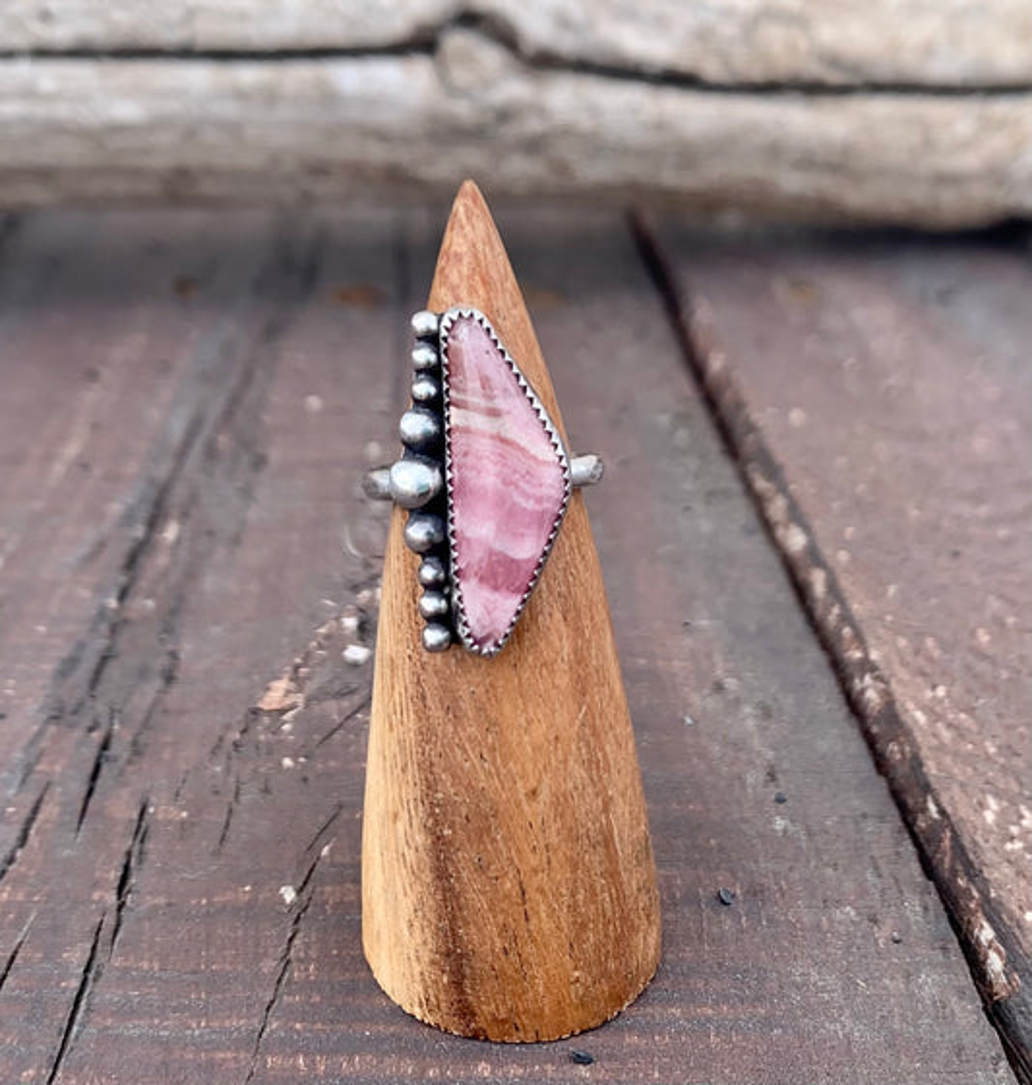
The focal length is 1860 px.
Question: Which spans more at its longest, the silver bezel setting or the wooden ring display cone?
Answer: wooden ring display cone

Question: Does the width of the ring at [477, 481] exceed 0.0097 metres? Yes or no?
Answer: Yes

Question: Quick check: width of the silver bezel setting, in metres? A rough figure will do. Digits only.
Answer: 0.01

Question: Would the wooden ring display cone go between two walls 0.05 metres apart? Yes or no?
Answer: Yes

Question: Can you estimate how long the ring at [477, 481] is, in metres? A rough figure will do. Digits only.
Answer: 0.03

